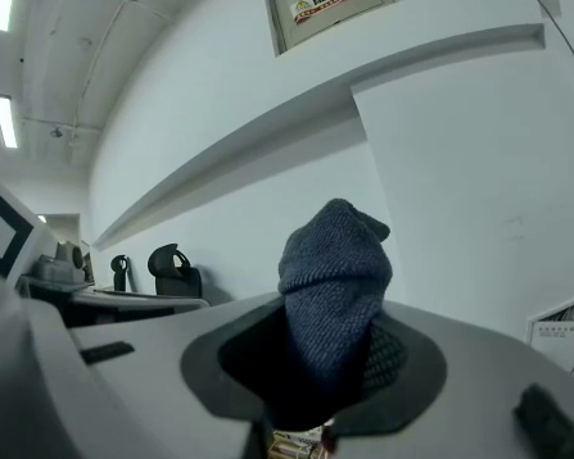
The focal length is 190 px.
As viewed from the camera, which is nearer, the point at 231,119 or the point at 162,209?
the point at 231,119

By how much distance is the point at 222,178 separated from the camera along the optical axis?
888mm

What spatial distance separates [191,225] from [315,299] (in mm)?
1136

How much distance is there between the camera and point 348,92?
47.3 cm

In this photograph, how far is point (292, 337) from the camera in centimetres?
8.6

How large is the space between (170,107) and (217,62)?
42.0 centimetres

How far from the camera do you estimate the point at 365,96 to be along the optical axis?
0.419 meters

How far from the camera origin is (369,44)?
0.341 metres

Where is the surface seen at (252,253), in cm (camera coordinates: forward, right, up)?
(84.2, -14.8, -10.2)

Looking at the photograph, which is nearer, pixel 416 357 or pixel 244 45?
pixel 416 357

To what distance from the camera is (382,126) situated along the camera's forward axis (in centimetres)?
41.4

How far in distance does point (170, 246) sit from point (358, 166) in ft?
2.991

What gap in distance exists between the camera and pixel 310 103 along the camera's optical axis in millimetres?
518

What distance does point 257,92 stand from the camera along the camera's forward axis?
552 mm

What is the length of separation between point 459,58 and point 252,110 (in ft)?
2.106

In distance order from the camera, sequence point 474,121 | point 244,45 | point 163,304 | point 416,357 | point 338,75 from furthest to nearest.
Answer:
point 244,45 > point 338,75 > point 474,121 > point 163,304 > point 416,357

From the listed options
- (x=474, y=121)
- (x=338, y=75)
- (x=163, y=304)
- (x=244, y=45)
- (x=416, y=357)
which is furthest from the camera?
(x=244, y=45)

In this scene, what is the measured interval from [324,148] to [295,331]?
0.615 m

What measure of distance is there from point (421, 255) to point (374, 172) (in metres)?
0.275

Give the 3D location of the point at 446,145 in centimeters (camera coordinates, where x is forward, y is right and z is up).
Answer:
(33.8, 37.6, 19.0)

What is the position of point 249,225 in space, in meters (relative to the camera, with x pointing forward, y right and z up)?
(0.826, -0.157, 0.017)

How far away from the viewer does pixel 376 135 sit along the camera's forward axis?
42.6 centimetres
